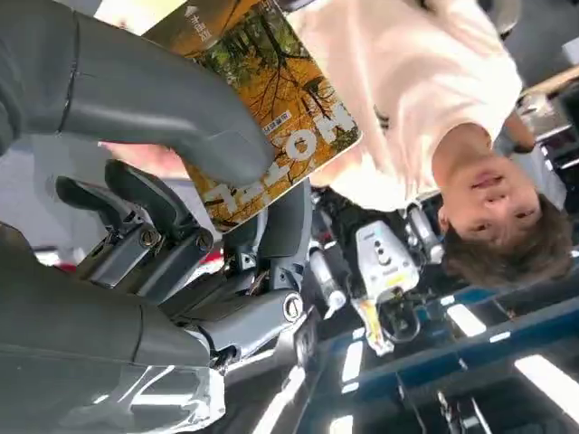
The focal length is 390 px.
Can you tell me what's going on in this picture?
Dark robotic fingers hold a printed card with an autumn tree scene, while a person in a pale top appears upside down in a room with bright lights behind.
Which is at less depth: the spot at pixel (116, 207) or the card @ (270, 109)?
The card @ (270, 109).
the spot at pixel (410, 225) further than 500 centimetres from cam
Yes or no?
No.
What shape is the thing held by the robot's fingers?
It is a flat rectangle.
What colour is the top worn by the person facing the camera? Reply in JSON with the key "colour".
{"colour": "cream"}
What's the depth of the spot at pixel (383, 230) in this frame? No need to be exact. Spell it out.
Two hundred three centimetres.
